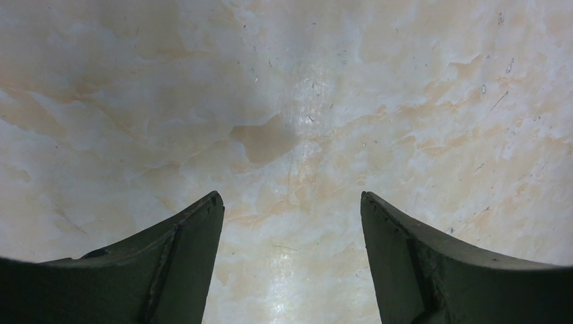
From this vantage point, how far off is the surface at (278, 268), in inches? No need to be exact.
Roughly 9 inches

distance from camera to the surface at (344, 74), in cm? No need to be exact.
Roughly 17 centimeters

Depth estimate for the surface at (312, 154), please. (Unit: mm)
Roughly 188 millimeters

